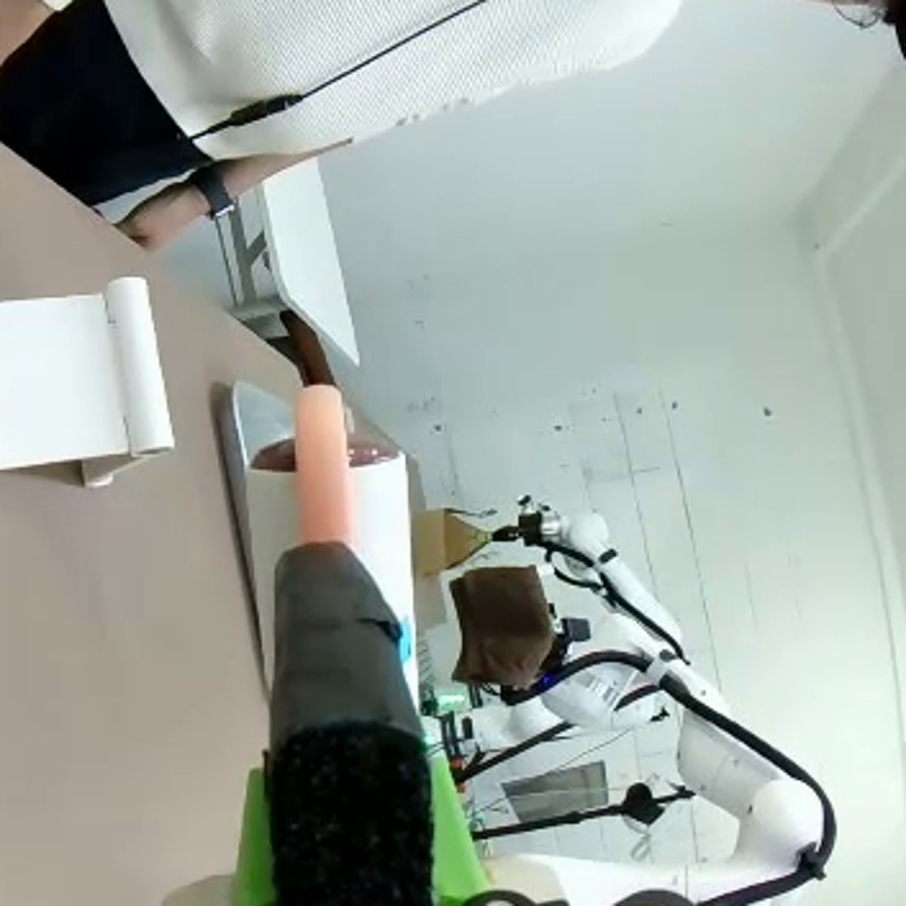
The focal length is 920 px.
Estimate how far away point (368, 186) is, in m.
3.627
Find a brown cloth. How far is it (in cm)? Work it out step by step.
Location: (504, 614)
Edge pixels: (499, 567), (506, 685)
Span in pixels = sqrt((506 - 499)^2 + (685 - 567)^2) = 118 px
Real span ≈ 15.0 cm
Depth = focal length * real span / span in pixels = 920 * 15.0 / 118 = 116.9 cm
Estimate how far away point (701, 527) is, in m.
3.993
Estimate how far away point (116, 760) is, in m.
0.593
